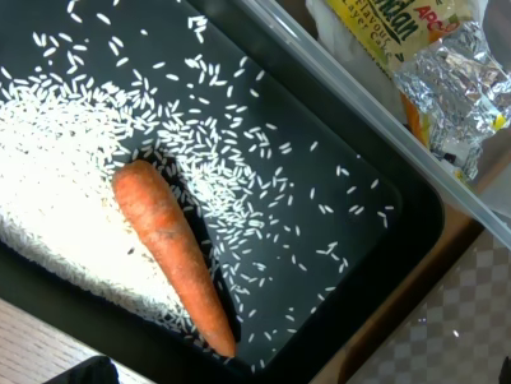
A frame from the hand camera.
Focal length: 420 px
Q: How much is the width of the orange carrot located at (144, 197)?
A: Looks like 0.024m.
